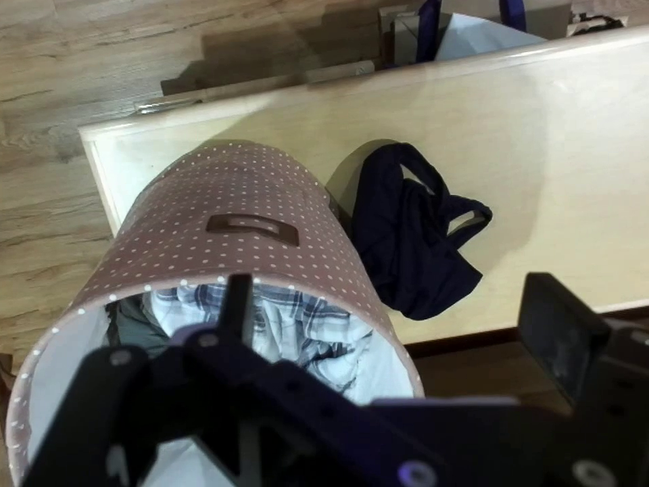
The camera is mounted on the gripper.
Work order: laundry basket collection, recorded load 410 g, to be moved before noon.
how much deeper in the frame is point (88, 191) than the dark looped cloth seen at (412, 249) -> 48.2cm
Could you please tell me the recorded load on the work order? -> 410 g
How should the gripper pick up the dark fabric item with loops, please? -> Gently pinch one loop and lift
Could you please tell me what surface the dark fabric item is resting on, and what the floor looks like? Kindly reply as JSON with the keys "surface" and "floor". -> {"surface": "pale, smooth wood-like top", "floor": "wood-look planks"}
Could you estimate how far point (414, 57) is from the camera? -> 99.9cm
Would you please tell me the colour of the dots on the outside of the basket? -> White
